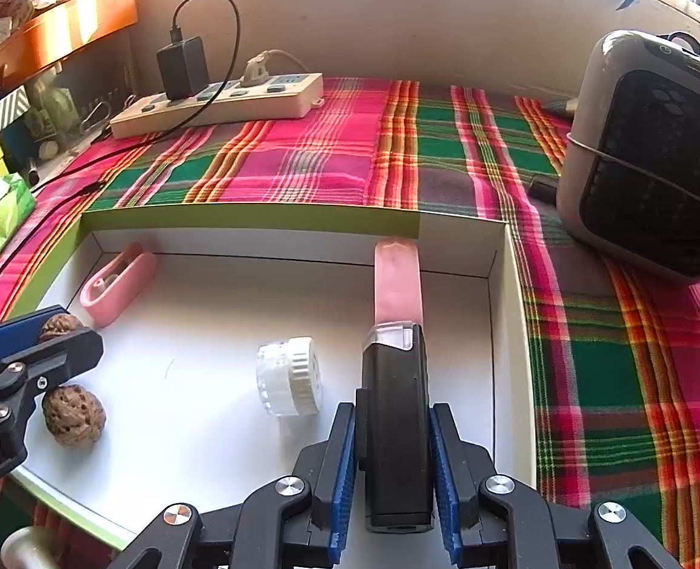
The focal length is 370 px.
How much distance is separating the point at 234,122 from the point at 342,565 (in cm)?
36.3

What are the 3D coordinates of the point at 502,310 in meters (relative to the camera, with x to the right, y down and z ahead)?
(0.060, 0.010, 0.138)

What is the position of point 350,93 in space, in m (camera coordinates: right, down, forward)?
(-0.004, -0.210, 0.370)

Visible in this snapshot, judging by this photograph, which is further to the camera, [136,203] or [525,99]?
[525,99]

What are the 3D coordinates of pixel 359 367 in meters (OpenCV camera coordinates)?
(0.004, 0.033, 0.144)

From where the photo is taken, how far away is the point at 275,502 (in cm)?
6.9

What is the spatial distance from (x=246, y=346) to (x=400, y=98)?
315 millimetres

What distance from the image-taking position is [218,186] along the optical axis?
24.6cm

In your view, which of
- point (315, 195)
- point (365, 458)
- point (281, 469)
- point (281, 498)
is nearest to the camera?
point (281, 498)

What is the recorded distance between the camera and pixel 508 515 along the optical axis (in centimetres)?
6.0

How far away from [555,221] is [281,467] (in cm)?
20.4

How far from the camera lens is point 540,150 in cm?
27.7

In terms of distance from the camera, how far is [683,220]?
133mm

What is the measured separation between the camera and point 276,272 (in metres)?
0.182

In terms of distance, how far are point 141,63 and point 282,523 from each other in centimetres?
65.2

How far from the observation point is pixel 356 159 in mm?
260

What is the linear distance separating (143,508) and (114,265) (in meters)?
0.126

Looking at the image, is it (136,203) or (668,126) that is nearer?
(668,126)

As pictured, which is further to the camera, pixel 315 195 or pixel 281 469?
pixel 315 195

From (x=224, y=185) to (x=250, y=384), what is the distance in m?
0.160

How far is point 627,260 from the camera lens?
0.558 feet

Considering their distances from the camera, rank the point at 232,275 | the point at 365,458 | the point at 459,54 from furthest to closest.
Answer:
the point at 459,54
the point at 232,275
the point at 365,458

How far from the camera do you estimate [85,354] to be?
132 mm
